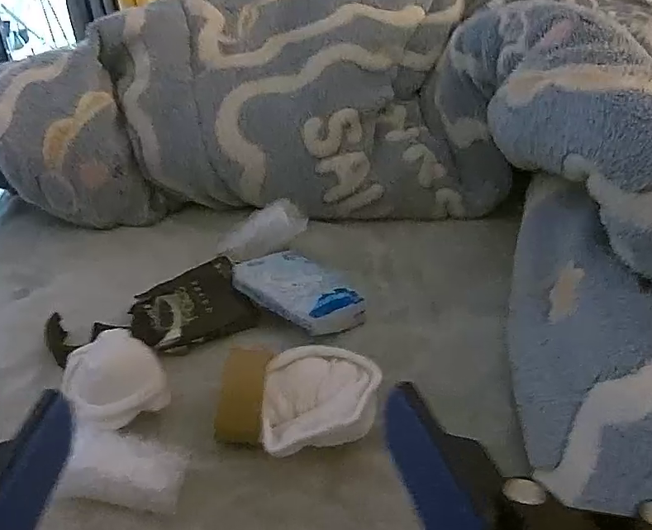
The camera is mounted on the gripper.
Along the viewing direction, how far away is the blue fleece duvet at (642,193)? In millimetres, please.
188 millimetres
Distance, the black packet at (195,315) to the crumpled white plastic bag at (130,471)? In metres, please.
0.121 metres
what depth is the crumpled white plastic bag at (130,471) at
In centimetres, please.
19.9 centimetres
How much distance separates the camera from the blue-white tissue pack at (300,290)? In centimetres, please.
30.1 centimetres
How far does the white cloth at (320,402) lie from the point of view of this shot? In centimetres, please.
22.9 centimetres
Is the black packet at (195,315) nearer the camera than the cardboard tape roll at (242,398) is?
no
